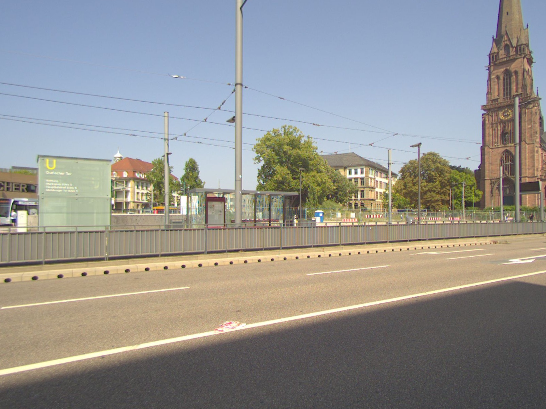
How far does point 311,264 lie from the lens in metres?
9.62

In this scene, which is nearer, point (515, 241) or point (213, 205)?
point (515, 241)

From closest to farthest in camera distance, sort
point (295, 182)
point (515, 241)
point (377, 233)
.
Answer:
point (377, 233), point (515, 241), point (295, 182)

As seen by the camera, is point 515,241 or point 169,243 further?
point 515,241

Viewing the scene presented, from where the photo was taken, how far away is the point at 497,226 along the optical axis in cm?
2034

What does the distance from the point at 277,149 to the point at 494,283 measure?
73893 mm

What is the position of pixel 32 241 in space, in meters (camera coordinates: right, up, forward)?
(-6.07, -0.89, 8.63)

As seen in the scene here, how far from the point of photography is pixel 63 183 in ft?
60.0

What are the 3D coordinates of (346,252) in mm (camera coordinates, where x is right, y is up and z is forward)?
(2842, -1793, 12931)

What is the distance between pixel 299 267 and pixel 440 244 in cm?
979

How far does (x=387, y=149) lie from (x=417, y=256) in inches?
833

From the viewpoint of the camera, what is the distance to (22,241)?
8.51 m

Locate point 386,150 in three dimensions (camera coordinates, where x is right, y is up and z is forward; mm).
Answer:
(10479, 4799, 30740)

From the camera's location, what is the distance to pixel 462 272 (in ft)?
26.1

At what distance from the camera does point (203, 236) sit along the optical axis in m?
10.8

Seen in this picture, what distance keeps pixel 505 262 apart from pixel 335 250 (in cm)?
544

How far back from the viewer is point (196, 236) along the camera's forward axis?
1071 centimetres

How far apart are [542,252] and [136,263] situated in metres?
13.8

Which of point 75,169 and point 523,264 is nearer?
point 523,264

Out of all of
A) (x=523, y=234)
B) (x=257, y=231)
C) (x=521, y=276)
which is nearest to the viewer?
(x=521, y=276)

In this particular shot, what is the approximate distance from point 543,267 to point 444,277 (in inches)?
137

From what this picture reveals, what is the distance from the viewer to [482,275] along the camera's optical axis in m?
7.47

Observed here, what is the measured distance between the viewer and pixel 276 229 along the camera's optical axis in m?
12.2
